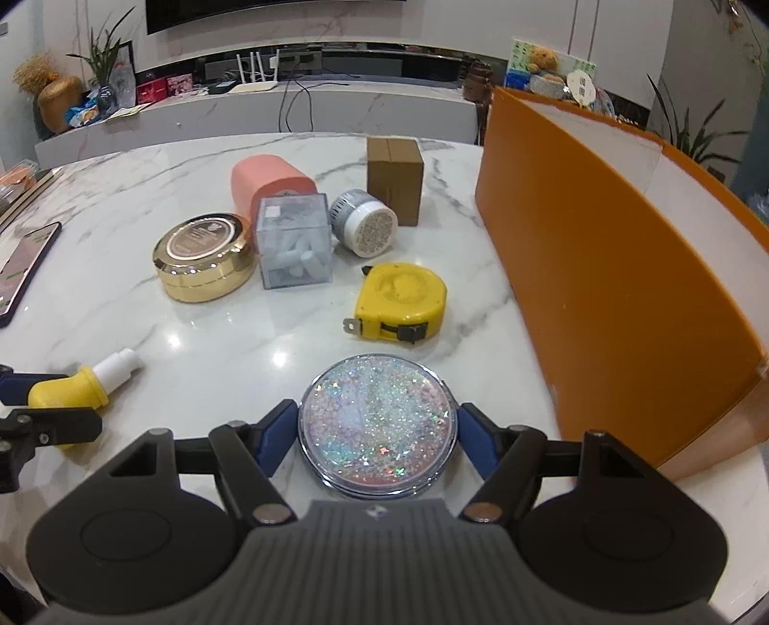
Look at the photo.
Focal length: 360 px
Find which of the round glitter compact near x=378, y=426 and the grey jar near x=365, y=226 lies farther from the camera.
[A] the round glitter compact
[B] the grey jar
[B] the grey jar
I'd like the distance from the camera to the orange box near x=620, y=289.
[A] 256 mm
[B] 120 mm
[B] 120 mm
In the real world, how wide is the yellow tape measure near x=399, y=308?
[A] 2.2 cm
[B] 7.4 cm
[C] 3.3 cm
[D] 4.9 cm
[D] 4.9 cm
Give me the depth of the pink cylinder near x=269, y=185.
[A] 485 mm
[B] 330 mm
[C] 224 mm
[C] 224 mm
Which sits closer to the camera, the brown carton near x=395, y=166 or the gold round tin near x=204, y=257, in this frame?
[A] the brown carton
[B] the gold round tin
[B] the gold round tin
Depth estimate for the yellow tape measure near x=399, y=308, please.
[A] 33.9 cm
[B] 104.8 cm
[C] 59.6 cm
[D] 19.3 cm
[D] 19.3 cm
